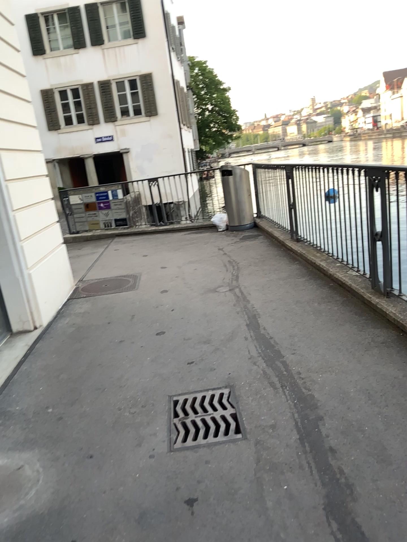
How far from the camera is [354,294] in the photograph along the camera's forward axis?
4008mm

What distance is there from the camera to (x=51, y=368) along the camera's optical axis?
3.37 meters

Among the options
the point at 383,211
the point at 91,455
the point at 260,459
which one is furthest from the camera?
the point at 383,211

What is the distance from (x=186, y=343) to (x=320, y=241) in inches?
85.9

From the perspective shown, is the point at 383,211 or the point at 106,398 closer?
the point at 106,398

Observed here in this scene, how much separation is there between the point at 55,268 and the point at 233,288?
77.4 inches

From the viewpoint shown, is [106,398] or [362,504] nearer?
[362,504]

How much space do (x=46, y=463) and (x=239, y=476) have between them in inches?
39.3

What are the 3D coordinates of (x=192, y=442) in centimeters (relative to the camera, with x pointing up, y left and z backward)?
(-89, 6, -232)

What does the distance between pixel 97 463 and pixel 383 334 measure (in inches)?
81.7

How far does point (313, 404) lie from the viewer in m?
2.48

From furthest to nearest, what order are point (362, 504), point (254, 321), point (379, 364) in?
point (254, 321) > point (379, 364) > point (362, 504)

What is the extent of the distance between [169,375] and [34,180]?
2814 millimetres

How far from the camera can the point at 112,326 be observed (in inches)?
162

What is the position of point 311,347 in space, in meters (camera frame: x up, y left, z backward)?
(-0.54, -0.75, -3.15)

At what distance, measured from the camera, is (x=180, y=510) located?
1881 millimetres

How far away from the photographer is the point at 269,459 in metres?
2.11

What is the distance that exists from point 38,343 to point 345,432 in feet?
8.94

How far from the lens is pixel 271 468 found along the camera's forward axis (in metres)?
2.05

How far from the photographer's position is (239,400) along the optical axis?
104 inches

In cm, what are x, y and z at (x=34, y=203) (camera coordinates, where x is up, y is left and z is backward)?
(69, 177, -468)

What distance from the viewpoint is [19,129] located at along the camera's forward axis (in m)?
4.37

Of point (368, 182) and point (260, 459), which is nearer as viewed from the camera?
point (260, 459)
